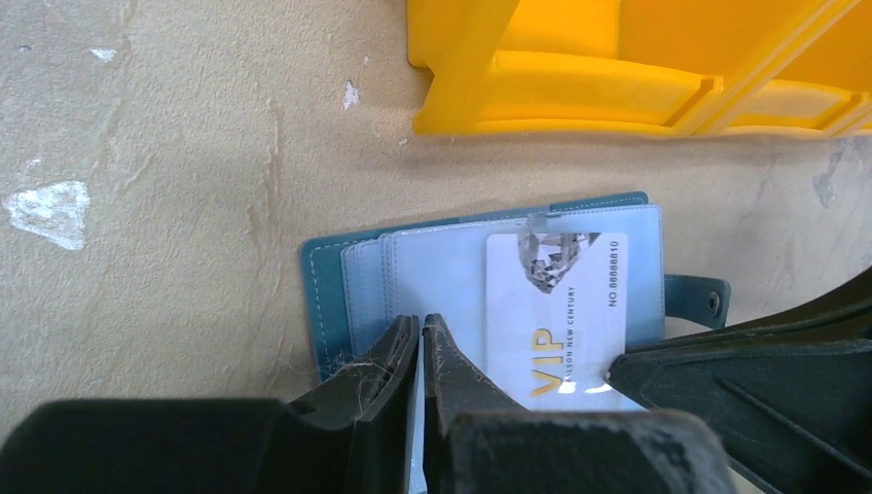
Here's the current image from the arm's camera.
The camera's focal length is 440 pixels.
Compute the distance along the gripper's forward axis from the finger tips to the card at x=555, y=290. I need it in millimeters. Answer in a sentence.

The axial distance from the jaws to the card at x=555, y=290 is 20 mm.

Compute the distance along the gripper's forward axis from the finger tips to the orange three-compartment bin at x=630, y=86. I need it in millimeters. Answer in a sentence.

The axial distance from the jaws to the orange three-compartment bin at x=630, y=86 is 52 mm.

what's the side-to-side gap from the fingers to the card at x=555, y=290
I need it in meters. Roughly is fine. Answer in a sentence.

The lateral move that lines the hand up with the card at x=555, y=290 is 0.05 m right.

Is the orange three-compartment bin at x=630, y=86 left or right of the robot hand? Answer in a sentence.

For alignment with the orange three-compartment bin at x=630, y=86, the direction of travel is right.

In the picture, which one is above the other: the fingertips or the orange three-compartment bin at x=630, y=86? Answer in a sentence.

In the picture, the orange three-compartment bin at x=630, y=86 is above the fingertips.

